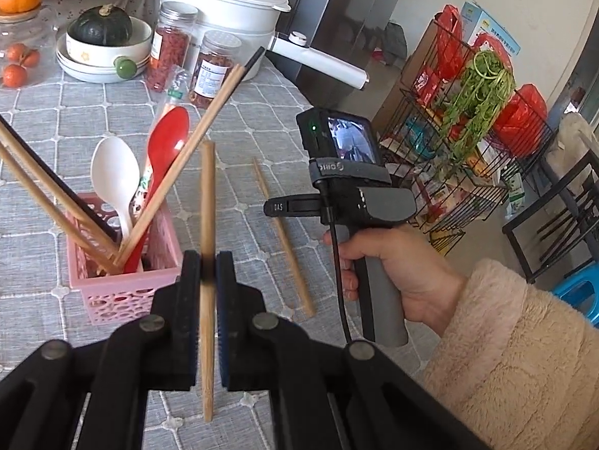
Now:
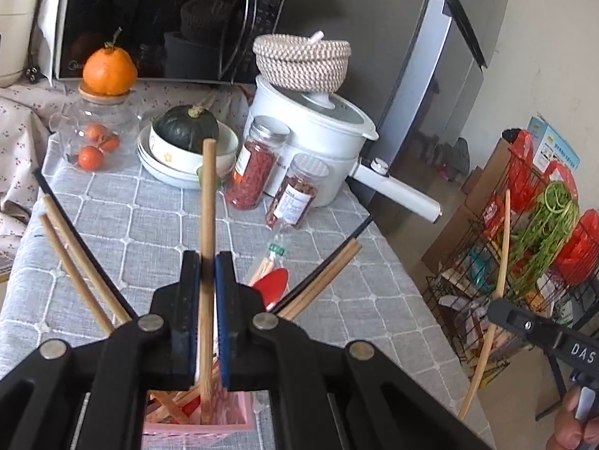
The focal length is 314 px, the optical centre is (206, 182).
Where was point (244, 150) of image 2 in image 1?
[156, 35]
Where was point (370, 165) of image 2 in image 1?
[287, 38]
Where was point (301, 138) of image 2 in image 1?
[210, 16]
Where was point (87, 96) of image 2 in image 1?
[1, 18]
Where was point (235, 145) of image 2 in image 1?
[148, 34]
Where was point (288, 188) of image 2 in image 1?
[203, 63]
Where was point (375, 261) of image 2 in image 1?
hidden
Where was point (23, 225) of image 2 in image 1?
out of view
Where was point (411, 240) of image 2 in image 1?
hidden
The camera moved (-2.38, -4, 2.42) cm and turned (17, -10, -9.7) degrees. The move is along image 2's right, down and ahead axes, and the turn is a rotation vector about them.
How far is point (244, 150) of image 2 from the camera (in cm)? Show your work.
Match in image 1: (156, 35)
Lens distortion: too large to triangulate
Estimated depth ≈ 46.3 cm
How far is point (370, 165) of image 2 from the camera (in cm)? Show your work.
Match in image 1: (287, 38)
Lens distortion: too large to triangulate
Estimated depth ≈ 52.4 cm
